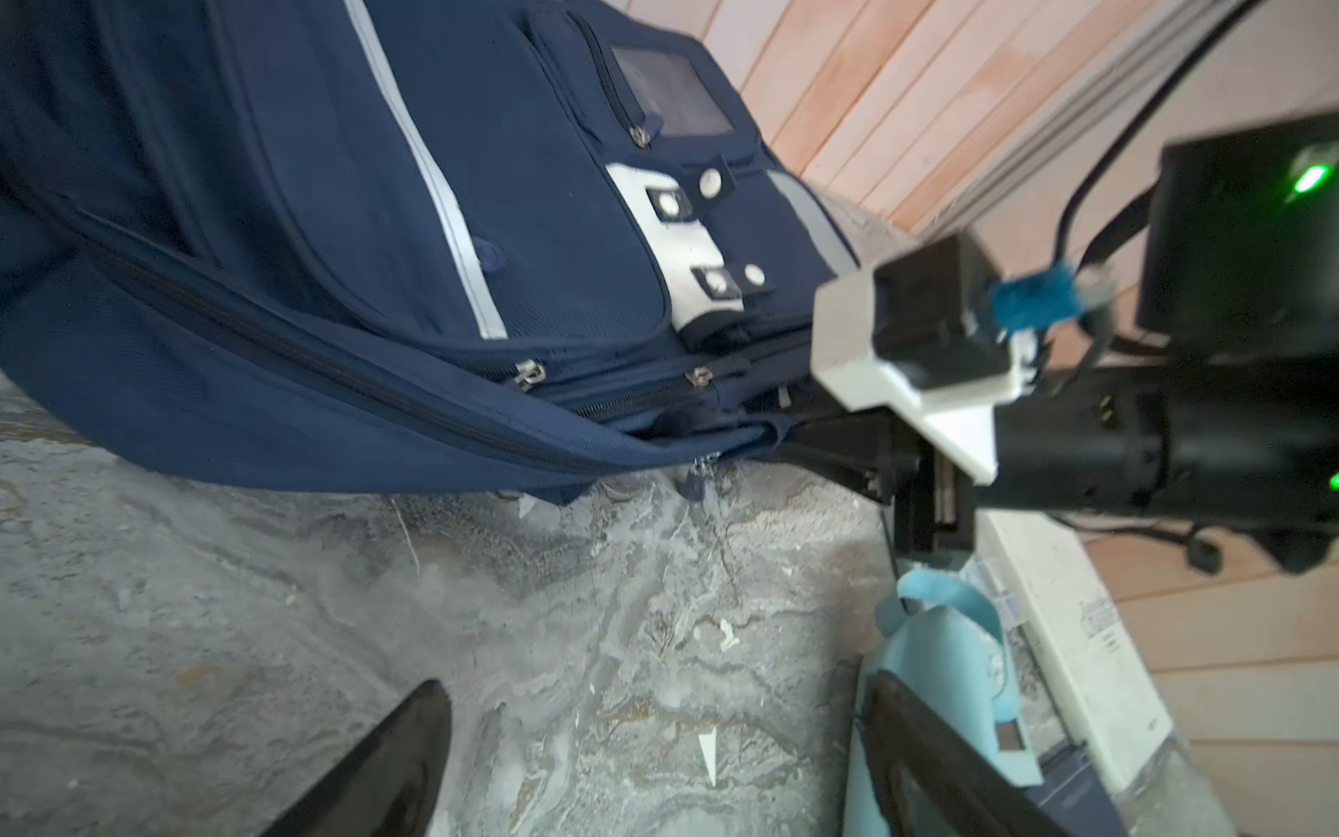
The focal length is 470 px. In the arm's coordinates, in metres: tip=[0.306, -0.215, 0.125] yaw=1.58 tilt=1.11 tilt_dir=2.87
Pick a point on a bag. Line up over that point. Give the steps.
Bag: at (397, 245)
Spot straight below the gripper: (505, 726)
Error right in the image ≈ -0.076 m
Error up in the image ≈ 0.123 m
Image right, in the arm's axes = (cos(yaw), sin(yaw)) = (cos(1.58), sin(1.58)) = (-0.009, 1.000)
Image up, in the arm's axes = (-sin(yaw), cos(yaw)) = (-1.000, -0.009)
Move = error right · image right + error up · image up = -0.076 · (-0.009, 1.000) + 0.123 · (-1.000, -0.009) = (-0.122, -0.077) m
New position = tip + move = (0.306, -0.215) + (-0.122, -0.077) = (0.184, -0.292) m
Distance to move = √((-0.122)² + (-0.077)²) = 0.144 m
Lined up already (within 0.02 m)? 0.144 ≥ 0.02, so no
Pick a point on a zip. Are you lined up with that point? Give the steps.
Zip: at (634, 129)
Spot straight below the gripper: (505, 726)
Error right in the image ≈ 0.014 m
Error up in the image ≈ 0.298 m
Image right, in the arm's axes = (cos(yaw), sin(yaw)) = (cos(1.58), sin(1.58)) = (-0.009, 1.000)
Image up, in the arm's axes = (-sin(yaw), cos(yaw)) = (-1.000, -0.009)
Move = error right · image right + error up · image up = 0.014 · (-0.009, 1.000) + 0.298 · (-1.000, -0.009) = (-0.298, 0.011) m
New position = tip + move = (0.306, -0.215) + (-0.298, 0.011) = (0.008, -0.204) m
Distance to move = √((-0.298)² + 0.011²) = 0.298 m
Lined up (within 0.02 m)? 0.298 ≥ 0.02, so no
